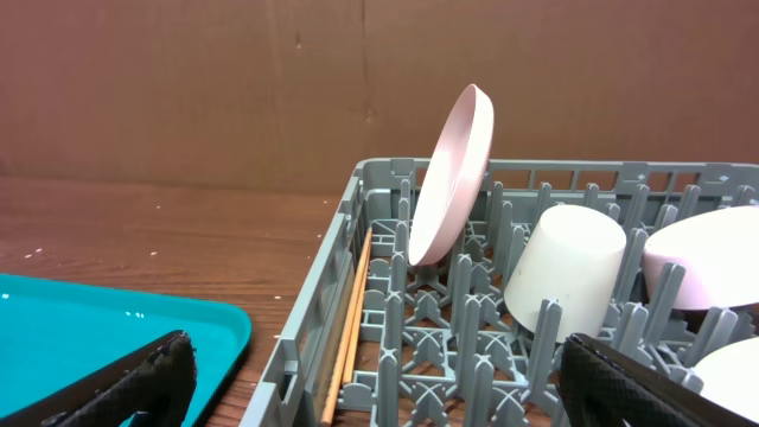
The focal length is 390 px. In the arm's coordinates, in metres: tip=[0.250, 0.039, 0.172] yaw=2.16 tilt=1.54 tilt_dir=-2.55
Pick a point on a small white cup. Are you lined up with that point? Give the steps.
Small white cup: at (567, 266)
Spot straight below the gripper: below the image
Offset right in the image: about 0.128 m
Offset up in the image: about 0.149 m
Image right, in the arm's axes = (cos(yaw), sin(yaw)) = (cos(2.16), sin(2.16)) = (-0.556, 0.831)
Image up, in the arm's axes = (-sin(yaw), cos(yaw)) = (-0.831, -0.556)
Move = offset right * image right + offset up * image up = 0.128 * (-0.556, 0.831) + 0.149 * (-0.831, -0.556) = (-0.195, 0.024) m
Target = tip + move = (0.250, 0.039) + (-0.195, 0.024) = (0.055, 0.063) m
Length of the move = sqrt((-0.195)^2 + 0.024^2) = 0.196 m
Lined up (within 0.02 m)? 0.196 >= 0.02, so no
